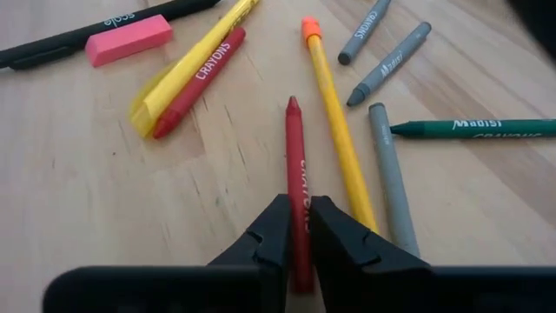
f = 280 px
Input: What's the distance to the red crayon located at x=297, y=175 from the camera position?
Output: In camera coordinates, the red crayon located at x=297, y=175 has a depth of 0.114m.
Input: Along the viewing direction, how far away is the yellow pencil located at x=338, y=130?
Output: The yellow pencil located at x=338, y=130 is at a depth of 0.126m.
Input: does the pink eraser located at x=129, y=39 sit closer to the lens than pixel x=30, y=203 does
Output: nope
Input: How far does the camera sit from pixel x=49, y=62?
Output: The camera is separated from pixel x=49, y=62 by 0.158m.
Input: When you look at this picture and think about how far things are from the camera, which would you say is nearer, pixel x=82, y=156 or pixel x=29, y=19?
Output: Of pixel x=82, y=156 and pixel x=29, y=19, the lower depth value goes to pixel x=82, y=156.
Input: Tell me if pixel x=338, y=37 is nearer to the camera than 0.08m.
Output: nope
